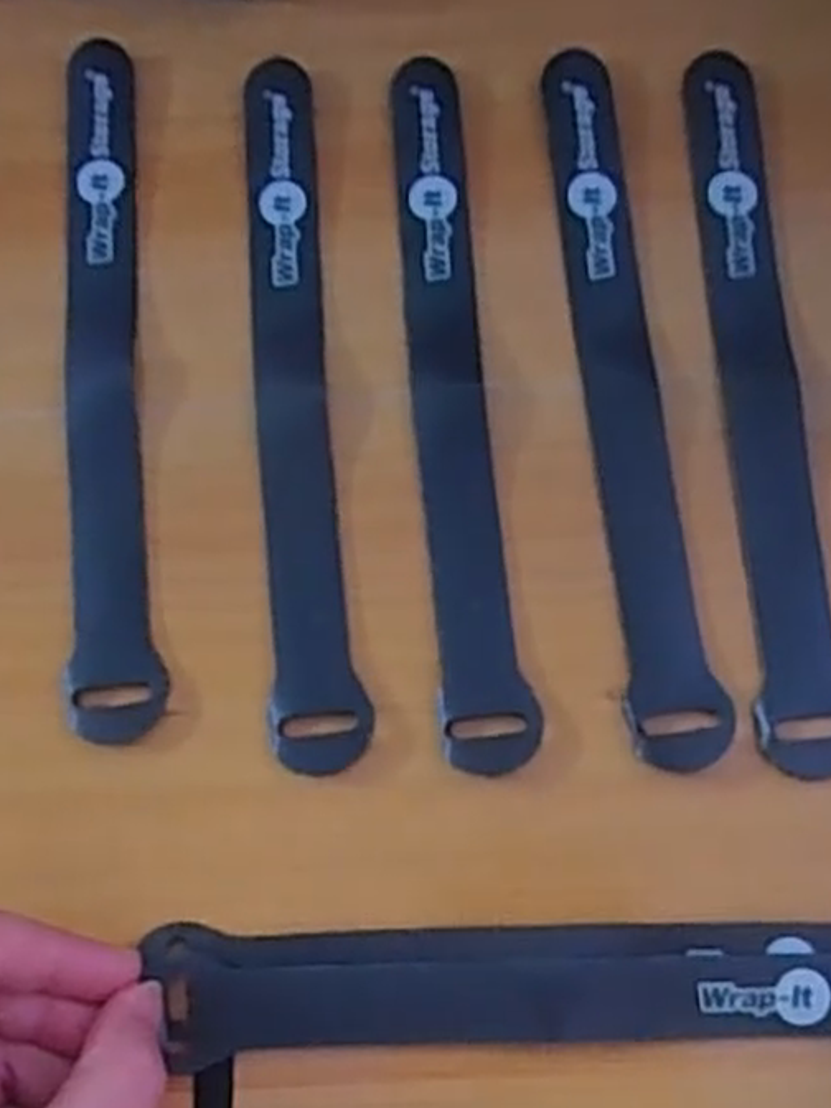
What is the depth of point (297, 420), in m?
0.324
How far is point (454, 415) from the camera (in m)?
0.322
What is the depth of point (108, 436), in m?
0.330
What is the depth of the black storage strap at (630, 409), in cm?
32.2
